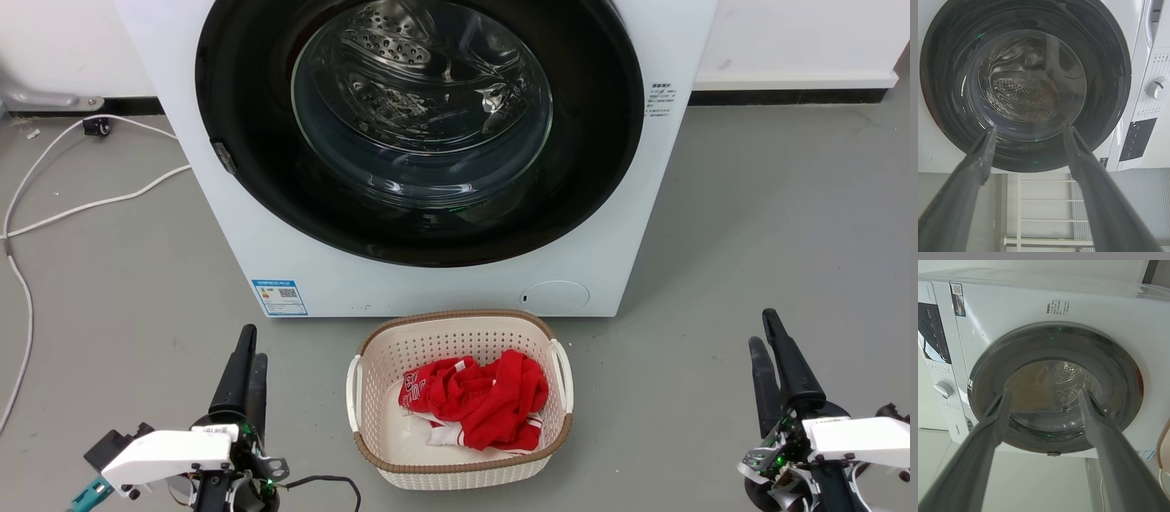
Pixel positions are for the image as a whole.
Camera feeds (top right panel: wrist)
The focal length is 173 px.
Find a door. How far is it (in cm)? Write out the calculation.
Pixel: (943, 87)
Endpoints: (921, 86), (1129, 86)
Size in the image = 1129 - 921 = 208 px
Physical size ~ 48.9 cm
Depth = focal length * physical size / size in the image = 173 * 48.9 / 208 = 40.7 cm
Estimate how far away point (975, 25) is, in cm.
35.3
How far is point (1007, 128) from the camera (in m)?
0.540
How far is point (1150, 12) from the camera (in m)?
0.343
